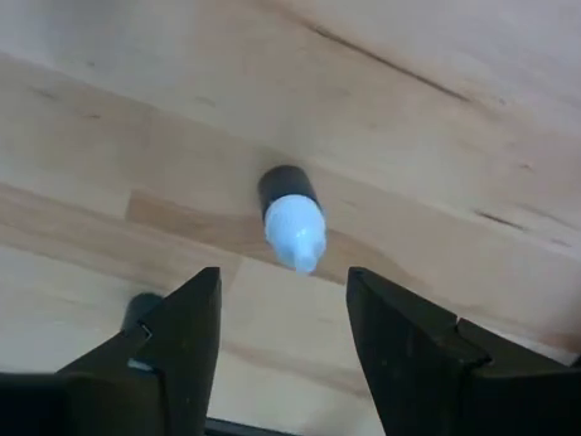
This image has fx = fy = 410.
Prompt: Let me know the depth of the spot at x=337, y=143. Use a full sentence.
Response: Seen from the camera, the spot at x=337, y=143 lies at a depth of 14 centimetres.

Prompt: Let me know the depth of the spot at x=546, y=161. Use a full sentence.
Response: Seen from the camera, the spot at x=546, y=161 lies at a depth of 16 centimetres.

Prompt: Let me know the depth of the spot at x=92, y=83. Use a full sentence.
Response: Seen from the camera, the spot at x=92, y=83 lies at a depth of 12 centimetres.

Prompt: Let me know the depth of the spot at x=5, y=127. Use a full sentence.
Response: Seen from the camera, the spot at x=5, y=127 lies at a depth of 13 centimetres.

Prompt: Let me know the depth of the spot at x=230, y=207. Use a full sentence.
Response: Seen from the camera, the spot at x=230, y=207 lies at a depth of 15 centimetres.

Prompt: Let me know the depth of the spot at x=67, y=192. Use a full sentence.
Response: Seen from the camera, the spot at x=67, y=192 lies at a depth of 14 centimetres.

